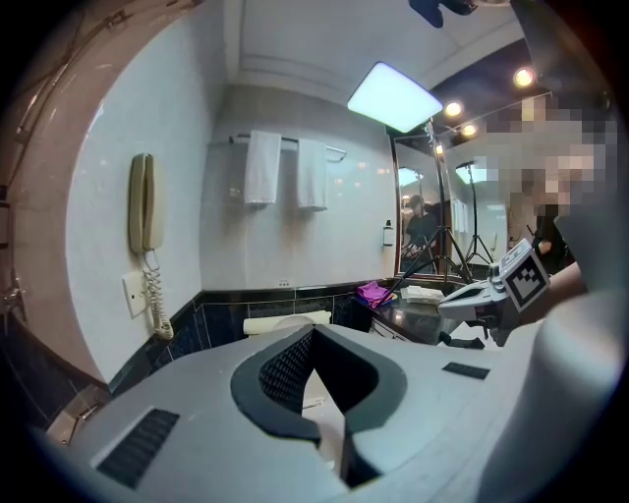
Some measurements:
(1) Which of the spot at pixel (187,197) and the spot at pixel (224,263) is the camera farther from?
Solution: The spot at pixel (224,263).
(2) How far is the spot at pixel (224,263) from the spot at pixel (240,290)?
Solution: Approx. 14.7 cm.
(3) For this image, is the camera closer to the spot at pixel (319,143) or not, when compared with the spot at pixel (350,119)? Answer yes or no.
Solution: Yes.
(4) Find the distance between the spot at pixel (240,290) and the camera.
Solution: Approx. 66.3 cm.
